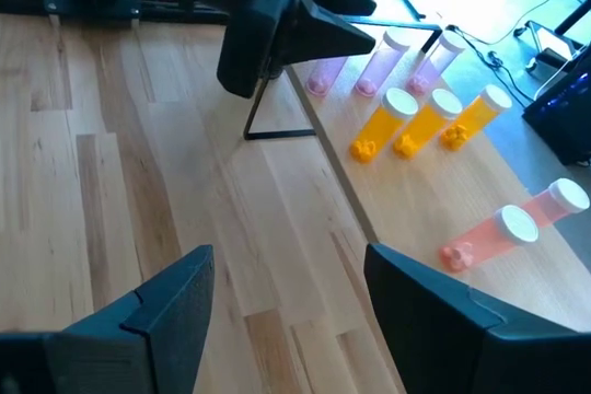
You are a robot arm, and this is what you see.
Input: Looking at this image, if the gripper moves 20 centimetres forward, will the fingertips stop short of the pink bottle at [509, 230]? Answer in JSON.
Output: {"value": false}
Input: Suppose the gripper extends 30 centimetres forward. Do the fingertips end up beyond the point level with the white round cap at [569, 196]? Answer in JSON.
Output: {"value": true}
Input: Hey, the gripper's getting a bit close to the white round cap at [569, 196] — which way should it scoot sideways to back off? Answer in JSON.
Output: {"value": "left"}
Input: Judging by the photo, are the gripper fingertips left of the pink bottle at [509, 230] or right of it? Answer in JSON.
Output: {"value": "left"}
